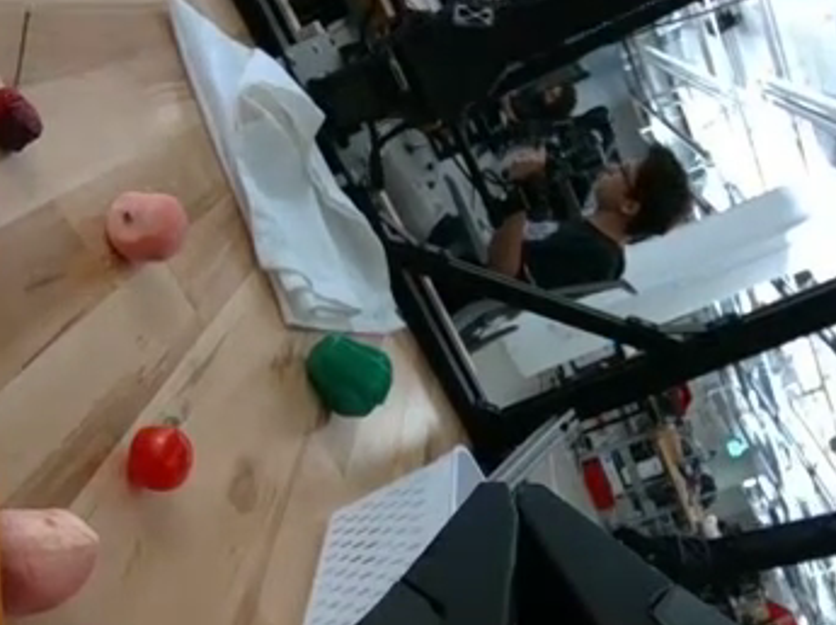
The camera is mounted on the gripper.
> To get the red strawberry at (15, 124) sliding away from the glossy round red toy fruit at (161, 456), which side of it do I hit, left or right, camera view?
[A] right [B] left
[A]
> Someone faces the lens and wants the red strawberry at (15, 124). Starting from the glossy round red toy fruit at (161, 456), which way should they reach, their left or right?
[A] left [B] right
[B]
